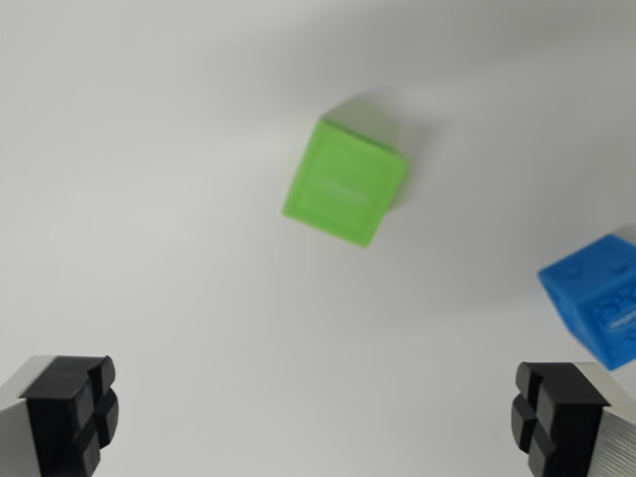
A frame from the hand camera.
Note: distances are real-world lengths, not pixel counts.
The spot at pixel 217,344 to the spot at pixel 511,398, how far?

About 217 mm.

So which is further, the spot at pixel 310,279 or the blue cube at 599,299?

The spot at pixel 310,279.

Verify: the worktop at 149,199 has smaller depth from the camera than the green cube at 344,182.

No.

How far from the camera would you say the spot at pixel 336,228 is?

About 283 mm.

how far away is the worktop at 149,199 from the blue cube at 599,299

About 284 mm.

camera to the spot at pixel 511,398 longer than camera to the spot at pixel 251,83?

Yes.

Camera-to-spot at pixel 414,54 range?

About 304 mm.

